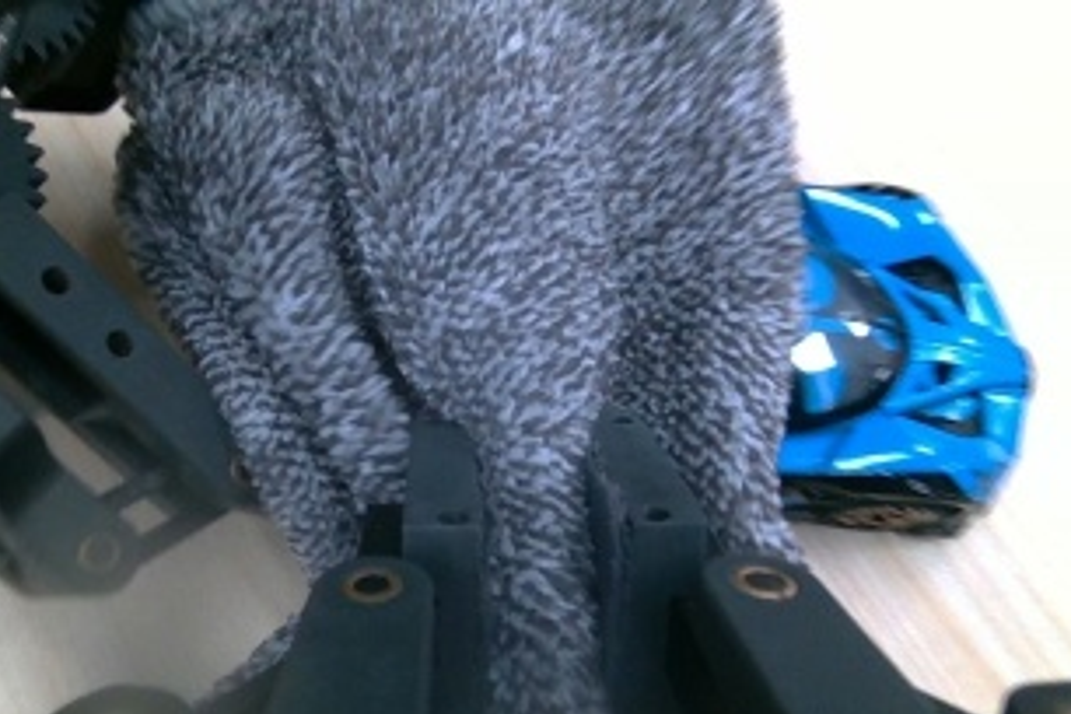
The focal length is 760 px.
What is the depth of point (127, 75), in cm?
9.6
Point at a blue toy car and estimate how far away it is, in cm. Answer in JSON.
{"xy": [911, 393], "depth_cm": 13.9}
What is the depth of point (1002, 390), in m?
0.144
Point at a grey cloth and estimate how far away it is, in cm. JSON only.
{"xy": [463, 211], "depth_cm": 9.0}
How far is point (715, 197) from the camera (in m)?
0.096
